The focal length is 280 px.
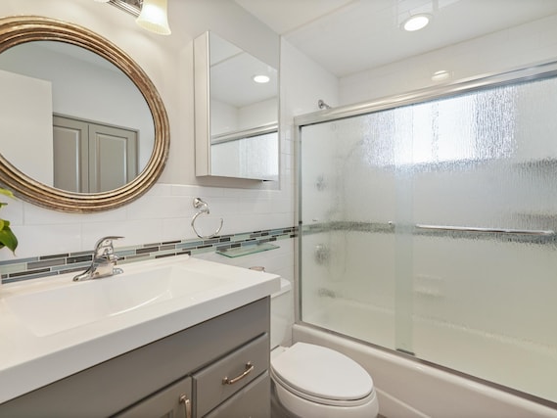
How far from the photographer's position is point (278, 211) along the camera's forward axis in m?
1.84

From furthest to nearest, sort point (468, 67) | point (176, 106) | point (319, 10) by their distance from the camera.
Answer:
1. point (468, 67)
2. point (319, 10)
3. point (176, 106)

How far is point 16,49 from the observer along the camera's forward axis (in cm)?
86

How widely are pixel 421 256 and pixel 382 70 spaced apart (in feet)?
5.08

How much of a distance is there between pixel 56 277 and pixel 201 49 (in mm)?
1084

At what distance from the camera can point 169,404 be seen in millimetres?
635

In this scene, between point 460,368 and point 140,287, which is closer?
point 140,287

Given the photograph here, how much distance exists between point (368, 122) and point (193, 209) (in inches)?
45.6

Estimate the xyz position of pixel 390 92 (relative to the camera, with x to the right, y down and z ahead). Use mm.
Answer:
(893, -929, 2243)

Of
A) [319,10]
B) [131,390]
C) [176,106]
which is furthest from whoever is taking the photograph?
[319,10]

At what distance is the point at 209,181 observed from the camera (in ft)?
4.55

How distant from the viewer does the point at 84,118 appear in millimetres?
981

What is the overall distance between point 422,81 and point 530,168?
3.74 ft

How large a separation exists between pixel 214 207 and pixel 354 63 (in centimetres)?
168

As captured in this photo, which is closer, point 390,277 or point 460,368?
point 460,368

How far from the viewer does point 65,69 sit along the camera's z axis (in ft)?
3.12

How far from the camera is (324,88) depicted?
90.9 inches

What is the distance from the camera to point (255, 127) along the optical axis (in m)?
1.58

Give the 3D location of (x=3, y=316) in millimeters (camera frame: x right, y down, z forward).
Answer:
(-603, 237, 628)

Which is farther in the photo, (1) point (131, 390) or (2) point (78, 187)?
(2) point (78, 187)

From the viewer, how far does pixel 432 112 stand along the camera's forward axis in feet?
4.90

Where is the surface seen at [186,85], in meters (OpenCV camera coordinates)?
(-0.42, -0.56, 1.29)

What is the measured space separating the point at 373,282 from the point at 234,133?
1227mm
